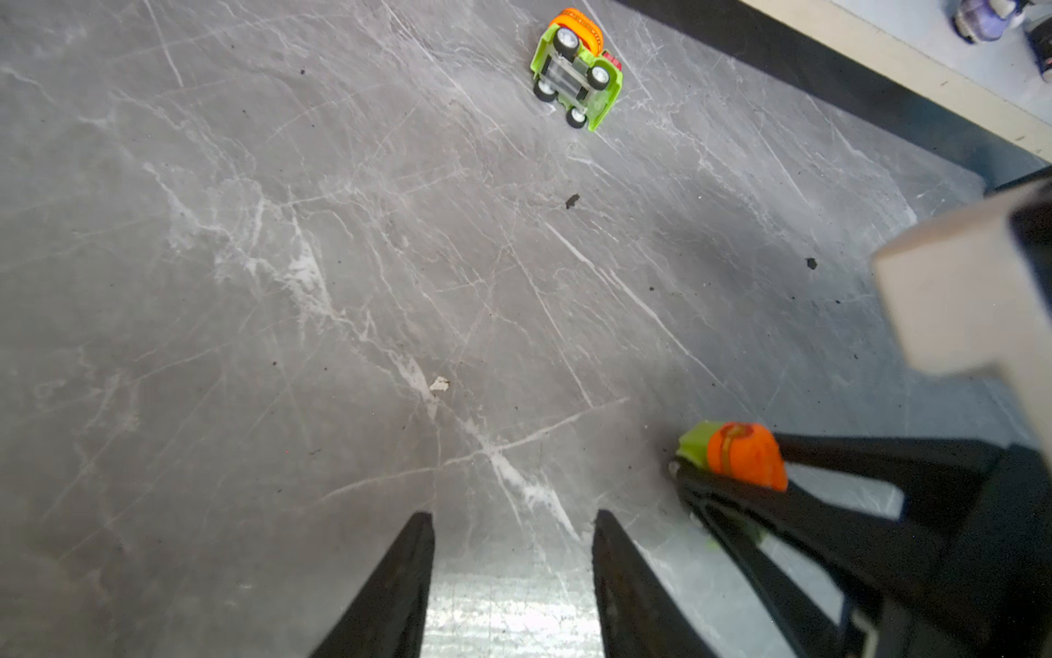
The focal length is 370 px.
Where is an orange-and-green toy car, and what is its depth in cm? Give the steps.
Location: (575, 69)
Edge pixels: (540, 39), (614, 101)
Span in pixels = sqrt((614 - 540)**2 + (101 - 39)**2) = 97 px
True span ~ 4.7 cm
Distance from the camera = focal length * true span / span in pixels = 370 * 4.7 / 97 = 17.9 cm
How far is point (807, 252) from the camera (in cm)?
23.8
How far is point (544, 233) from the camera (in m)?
0.186
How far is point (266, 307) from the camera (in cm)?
14.5
